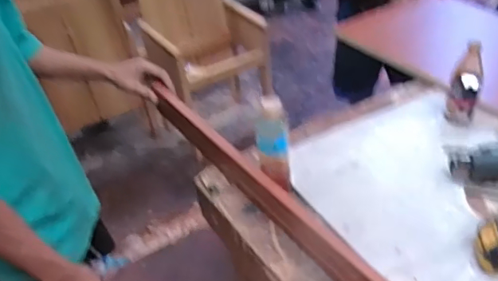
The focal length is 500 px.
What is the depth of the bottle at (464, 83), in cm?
102.0
